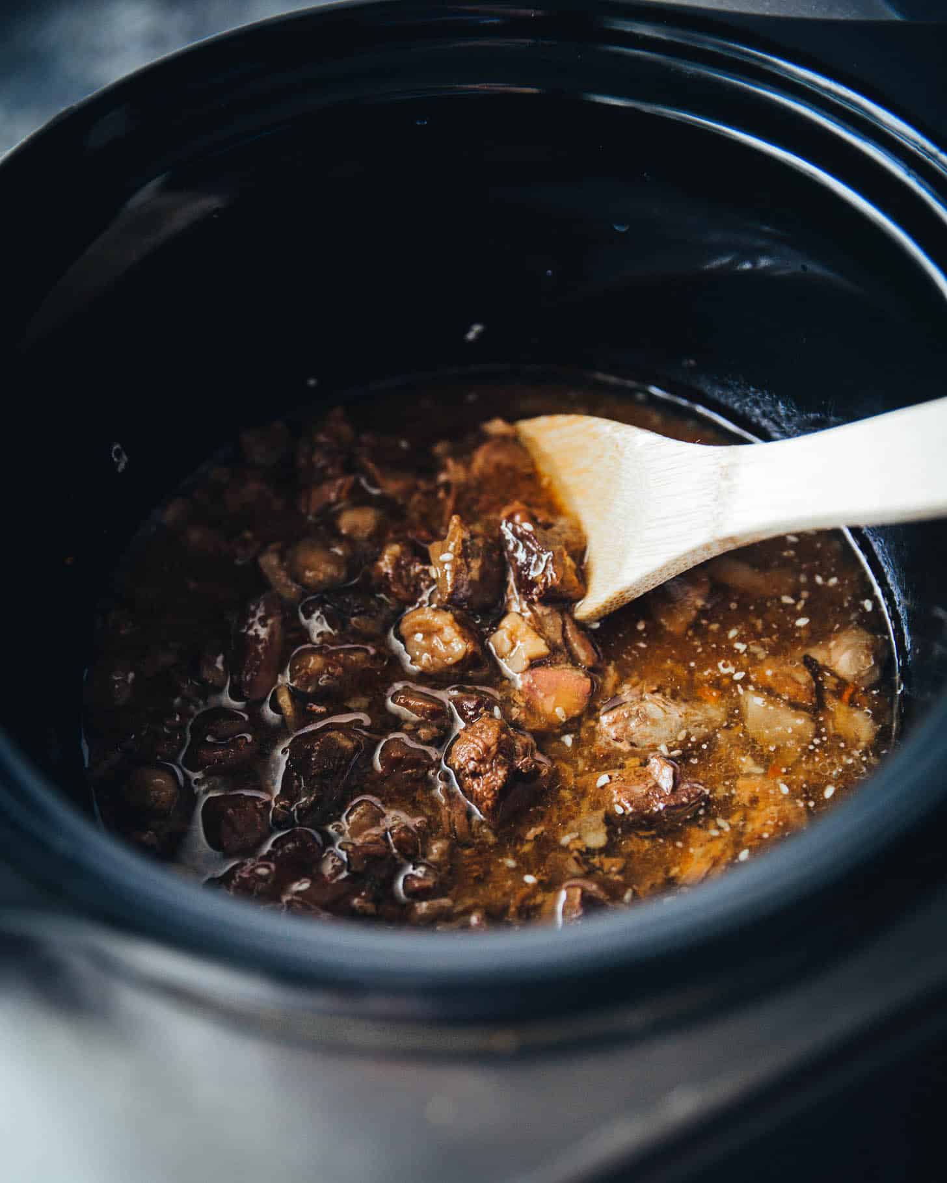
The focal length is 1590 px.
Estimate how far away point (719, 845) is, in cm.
40.6
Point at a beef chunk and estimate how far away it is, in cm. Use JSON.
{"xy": [656, 719], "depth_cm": 42.3}
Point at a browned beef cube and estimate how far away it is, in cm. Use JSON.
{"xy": [497, 768], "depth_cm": 40.7}
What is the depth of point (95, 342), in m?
0.42
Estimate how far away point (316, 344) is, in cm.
48.3
